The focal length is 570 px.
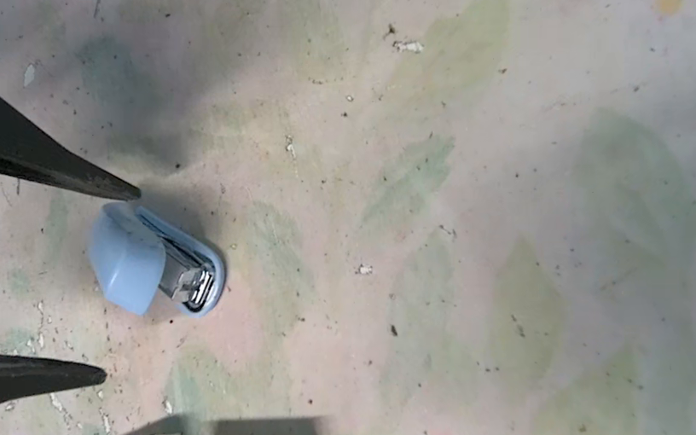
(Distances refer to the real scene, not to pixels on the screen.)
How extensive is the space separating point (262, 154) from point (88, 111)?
0.379 feet

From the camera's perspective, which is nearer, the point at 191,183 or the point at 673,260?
the point at 673,260

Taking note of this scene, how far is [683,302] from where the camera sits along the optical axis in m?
0.17

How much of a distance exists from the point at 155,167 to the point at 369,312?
12.4 centimetres

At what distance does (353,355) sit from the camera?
21.4cm

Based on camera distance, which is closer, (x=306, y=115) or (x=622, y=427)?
(x=622, y=427)

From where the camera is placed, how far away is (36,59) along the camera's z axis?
31.4cm

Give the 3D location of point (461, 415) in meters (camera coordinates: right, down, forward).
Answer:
(0.037, 0.061, 0.196)

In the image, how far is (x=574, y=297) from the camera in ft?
0.60

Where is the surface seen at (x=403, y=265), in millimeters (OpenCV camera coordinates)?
(19, 16, 208)

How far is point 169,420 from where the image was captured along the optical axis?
9.85 inches

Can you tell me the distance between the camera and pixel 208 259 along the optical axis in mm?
243

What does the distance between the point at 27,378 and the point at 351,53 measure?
6.23 inches

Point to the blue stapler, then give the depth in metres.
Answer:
(156,263), 0.213 metres

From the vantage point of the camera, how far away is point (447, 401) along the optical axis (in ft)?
0.65

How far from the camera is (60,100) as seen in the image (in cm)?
30.1

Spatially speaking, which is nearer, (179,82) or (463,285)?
(463,285)

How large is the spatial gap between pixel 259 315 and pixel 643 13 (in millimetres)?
166
